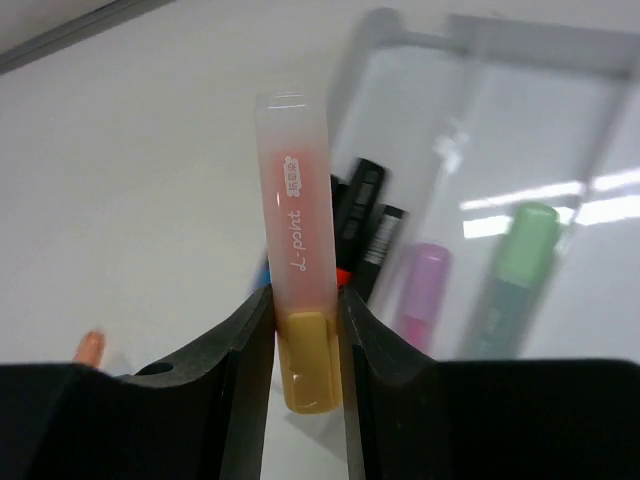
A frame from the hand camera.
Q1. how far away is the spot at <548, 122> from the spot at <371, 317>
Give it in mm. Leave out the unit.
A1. 190

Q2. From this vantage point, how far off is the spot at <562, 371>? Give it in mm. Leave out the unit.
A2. 33

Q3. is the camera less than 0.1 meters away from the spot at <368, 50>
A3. No

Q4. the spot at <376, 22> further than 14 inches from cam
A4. No

